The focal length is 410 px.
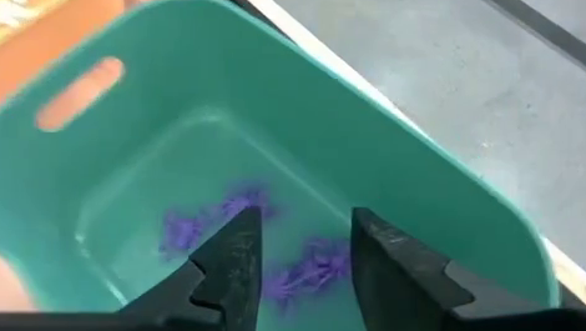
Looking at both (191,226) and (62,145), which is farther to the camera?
(191,226)

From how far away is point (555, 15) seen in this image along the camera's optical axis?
1372mm

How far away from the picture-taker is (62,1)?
8.89 inches

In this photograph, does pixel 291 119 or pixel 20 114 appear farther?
pixel 291 119

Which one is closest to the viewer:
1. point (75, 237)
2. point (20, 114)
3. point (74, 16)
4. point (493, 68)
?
point (20, 114)

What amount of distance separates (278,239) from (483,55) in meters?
1.32

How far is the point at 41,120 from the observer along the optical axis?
0.593 feet

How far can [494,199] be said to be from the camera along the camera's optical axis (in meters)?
0.14

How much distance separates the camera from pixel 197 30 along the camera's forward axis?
0.19m

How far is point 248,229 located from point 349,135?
0.325 feet

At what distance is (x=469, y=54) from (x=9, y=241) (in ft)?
4.58

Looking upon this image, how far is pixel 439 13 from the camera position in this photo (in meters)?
1.39

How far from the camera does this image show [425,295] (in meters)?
0.07

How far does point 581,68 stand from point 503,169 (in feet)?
1.51

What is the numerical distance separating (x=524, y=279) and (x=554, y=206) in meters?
1.15

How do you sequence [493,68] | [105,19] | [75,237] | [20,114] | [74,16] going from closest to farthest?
1. [20,114]
2. [75,237]
3. [74,16]
4. [105,19]
5. [493,68]

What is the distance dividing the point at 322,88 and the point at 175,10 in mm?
79

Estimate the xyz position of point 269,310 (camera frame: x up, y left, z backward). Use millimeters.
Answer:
(-70, 12, -197)

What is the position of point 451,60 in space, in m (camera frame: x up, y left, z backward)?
(0.335, -0.505, -1.306)

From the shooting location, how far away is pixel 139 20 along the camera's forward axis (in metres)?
0.18

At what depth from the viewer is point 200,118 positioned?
0.24m

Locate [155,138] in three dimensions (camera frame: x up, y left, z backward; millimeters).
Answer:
(16, 80, -229)
